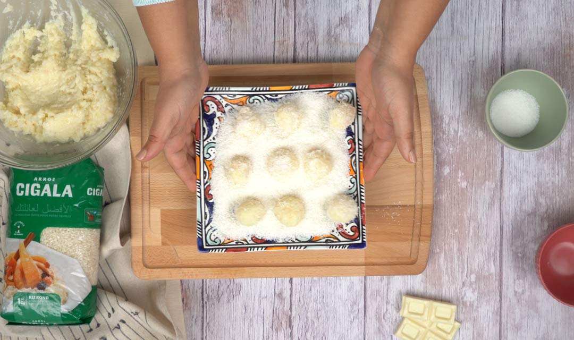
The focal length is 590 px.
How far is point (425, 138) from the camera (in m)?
0.798
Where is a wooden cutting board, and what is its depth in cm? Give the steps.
Location: (177, 203)
Opposite edges: (131, 196), (432, 198)
Apparent size = √((432 − 131)² + (198 − 196)²) = 301 px
Physical size ≈ 40.8 cm
Distance = focal length × physical size ÷ apparent size = 590 × 40.8 ÷ 301 = 80.0 cm
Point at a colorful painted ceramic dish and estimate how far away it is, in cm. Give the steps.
Location: (207, 156)
Opposite edges: (198, 122), (364, 225)
Apparent size = √((364 − 198)² + (225 − 122)²) = 195 px
Physical size ≈ 25.3 cm
Distance = focal length × physical size ÷ apparent size = 590 × 25.3 ÷ 195 = 76.5 cm
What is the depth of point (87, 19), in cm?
76.1
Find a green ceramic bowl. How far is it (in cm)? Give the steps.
Location: (544, 100)
Opposite edges: (521, 69), (545, 146)
Apparent size = √((545 − 521)² + (146 − 69)²) = 81 px
Physical size ≈ 11.1 cm
Distance = focal length × physical size ÷ apparent size = 590 × 11.1 ÷ 81 = 80.9 cm
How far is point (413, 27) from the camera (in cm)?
69.9
